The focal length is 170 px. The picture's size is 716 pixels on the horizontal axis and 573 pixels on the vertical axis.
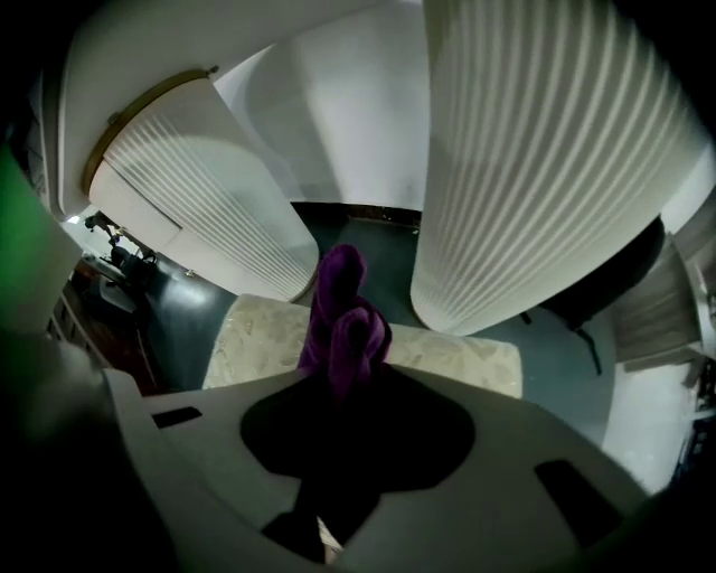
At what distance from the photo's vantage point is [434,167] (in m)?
0.17

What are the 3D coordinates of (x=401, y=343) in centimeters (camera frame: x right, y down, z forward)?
(3.4, 4.8, 13.2)

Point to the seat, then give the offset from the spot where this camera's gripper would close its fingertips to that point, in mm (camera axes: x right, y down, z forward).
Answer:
[252, 337], offset (-109, 4, 55)

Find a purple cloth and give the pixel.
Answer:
(337, 297)

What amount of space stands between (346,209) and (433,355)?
0.74 m

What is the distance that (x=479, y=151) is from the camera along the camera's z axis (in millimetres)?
102

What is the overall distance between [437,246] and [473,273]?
0.07 m

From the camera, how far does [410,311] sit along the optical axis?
1.792 feet

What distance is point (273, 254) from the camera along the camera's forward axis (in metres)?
0.47

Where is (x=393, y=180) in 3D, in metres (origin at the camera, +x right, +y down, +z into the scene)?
(0.118, -0.358, 0.522)

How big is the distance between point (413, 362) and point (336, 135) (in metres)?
0.62

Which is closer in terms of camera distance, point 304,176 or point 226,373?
point 226,373

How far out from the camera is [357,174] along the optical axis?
54.4cm

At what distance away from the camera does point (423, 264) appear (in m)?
0.32

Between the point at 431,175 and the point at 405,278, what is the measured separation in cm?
43.4

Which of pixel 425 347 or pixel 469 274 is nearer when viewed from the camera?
pixel 425 347

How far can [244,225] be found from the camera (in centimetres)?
35.7

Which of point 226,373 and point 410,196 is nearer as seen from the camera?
point 226,373

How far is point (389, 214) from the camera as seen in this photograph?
2.197 ft
